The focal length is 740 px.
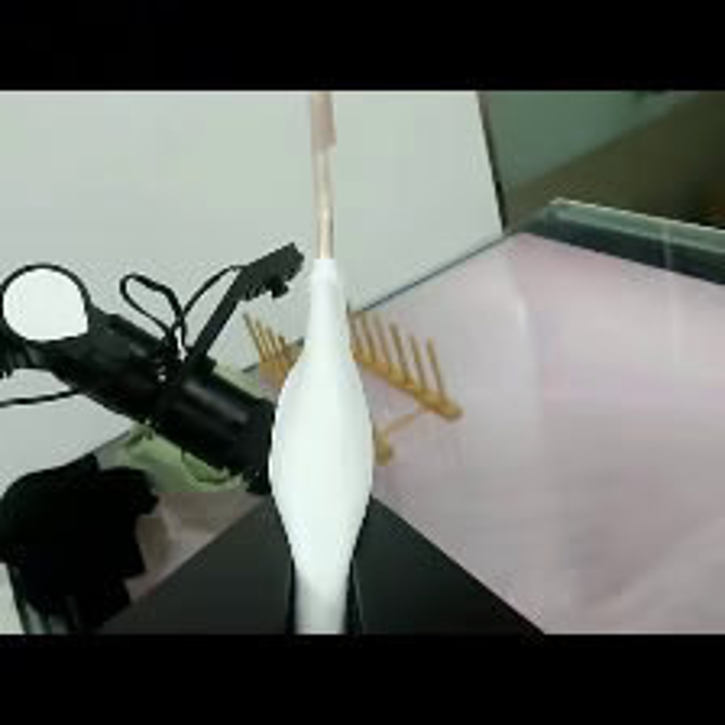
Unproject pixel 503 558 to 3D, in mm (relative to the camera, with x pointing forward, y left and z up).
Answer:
(719, -183, -154)

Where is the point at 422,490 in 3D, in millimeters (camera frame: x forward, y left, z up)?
(842, -122, -103)

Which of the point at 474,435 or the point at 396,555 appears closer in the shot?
the point at 396,555

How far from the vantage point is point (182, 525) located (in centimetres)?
91.5

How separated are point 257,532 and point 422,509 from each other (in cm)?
68.0

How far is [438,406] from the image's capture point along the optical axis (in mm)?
959

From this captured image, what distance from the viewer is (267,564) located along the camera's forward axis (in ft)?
0.46

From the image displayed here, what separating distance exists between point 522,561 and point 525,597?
4.4 cm

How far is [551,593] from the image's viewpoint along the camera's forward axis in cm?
66.6

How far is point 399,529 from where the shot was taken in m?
0.17

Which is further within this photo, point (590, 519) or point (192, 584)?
point (590, 519)

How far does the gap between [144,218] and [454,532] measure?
23.95 inches

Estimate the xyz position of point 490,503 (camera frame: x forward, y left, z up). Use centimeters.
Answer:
(79.0, -18.7, -11.0)

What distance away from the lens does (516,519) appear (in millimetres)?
758

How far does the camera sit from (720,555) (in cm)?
64.2

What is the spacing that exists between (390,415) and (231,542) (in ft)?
2.75

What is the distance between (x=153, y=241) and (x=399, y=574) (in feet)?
3.19

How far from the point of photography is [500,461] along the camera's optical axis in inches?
33.17

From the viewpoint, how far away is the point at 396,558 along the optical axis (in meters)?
0.15

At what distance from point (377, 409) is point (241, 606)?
879mm

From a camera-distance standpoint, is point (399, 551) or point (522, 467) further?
point (522, 467)
